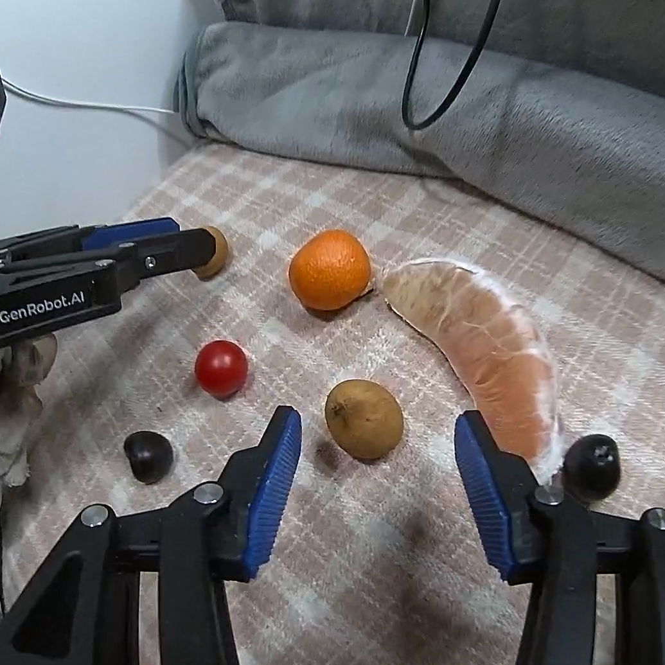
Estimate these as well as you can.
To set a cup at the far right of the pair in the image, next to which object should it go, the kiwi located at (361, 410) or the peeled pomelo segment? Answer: The peeled pomelo segment.
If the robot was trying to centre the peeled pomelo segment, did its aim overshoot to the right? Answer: No.
